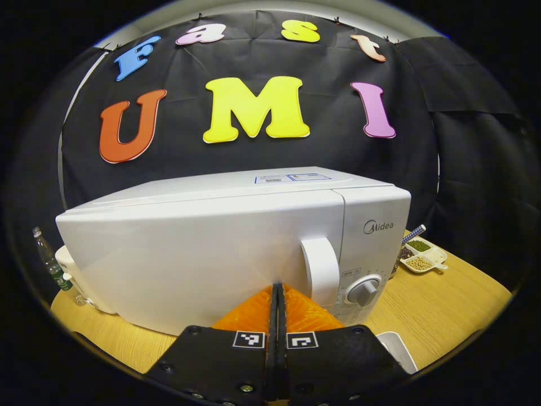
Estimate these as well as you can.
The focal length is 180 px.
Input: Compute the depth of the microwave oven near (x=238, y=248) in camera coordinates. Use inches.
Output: I'd say 4.5in.
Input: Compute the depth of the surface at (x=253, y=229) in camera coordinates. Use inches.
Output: I'd say 4.4in.
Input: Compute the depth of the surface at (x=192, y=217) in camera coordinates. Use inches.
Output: I'd say 4.2in.
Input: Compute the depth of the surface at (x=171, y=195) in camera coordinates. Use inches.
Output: I'd say 5.4in.
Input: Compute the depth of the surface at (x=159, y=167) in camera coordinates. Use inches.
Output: I'd say 19.8in.
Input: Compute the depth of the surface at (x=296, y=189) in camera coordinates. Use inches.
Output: I'd say 5.2in.
